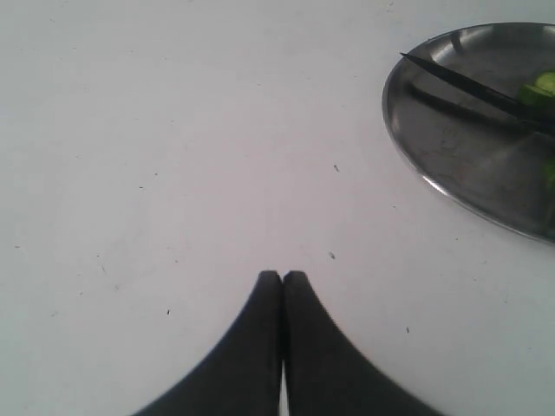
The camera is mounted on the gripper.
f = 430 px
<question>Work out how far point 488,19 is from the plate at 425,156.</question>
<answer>Roughly 21.5 centimetres.</answer>
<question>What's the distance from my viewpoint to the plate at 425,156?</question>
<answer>That's 29.1 centimetres.</answer>
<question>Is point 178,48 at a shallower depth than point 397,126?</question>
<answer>no</answer>
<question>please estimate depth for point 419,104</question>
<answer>The depth is 33.2 centimetres.</answer>
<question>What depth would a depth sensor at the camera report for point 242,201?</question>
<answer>That's 27.3 centimetres.</answer>
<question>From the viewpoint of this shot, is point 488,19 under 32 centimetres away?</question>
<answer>no</answer>
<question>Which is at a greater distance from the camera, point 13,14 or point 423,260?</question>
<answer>Point 13,14 is more distant.</answer>
